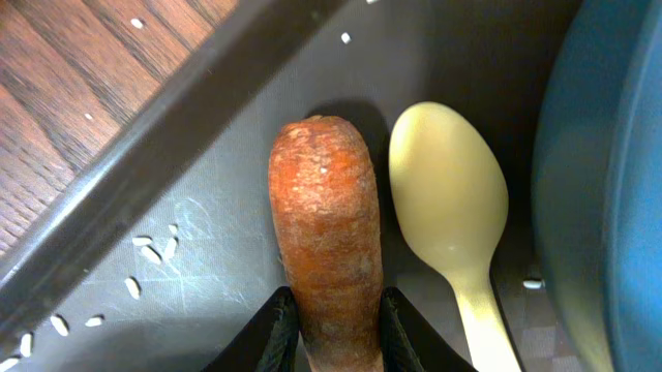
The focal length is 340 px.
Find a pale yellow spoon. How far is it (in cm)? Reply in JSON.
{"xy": [449, 189], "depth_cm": 9.5}
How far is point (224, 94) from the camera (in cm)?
9.2
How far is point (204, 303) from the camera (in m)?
0.103
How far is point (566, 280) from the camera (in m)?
0.072
